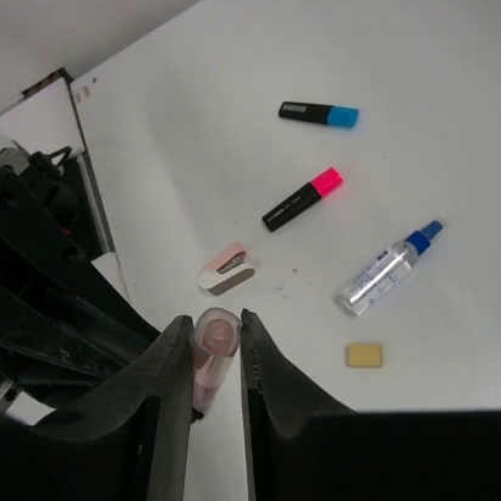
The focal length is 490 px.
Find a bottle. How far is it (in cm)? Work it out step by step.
Location: (397, 259)
Endpoints: (345, 308), (438, 222)
Span in pixels = √((438 - 345)² + (308 - 222)²) = 127 px
Actual span ≈ 13.1 cm
Depth = focal length · actual span / span in pixels = 490 · 13.1 / 127 = 50.5 cm
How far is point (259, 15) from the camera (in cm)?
74.5
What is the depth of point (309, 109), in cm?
62.0
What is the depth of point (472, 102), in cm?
55.9
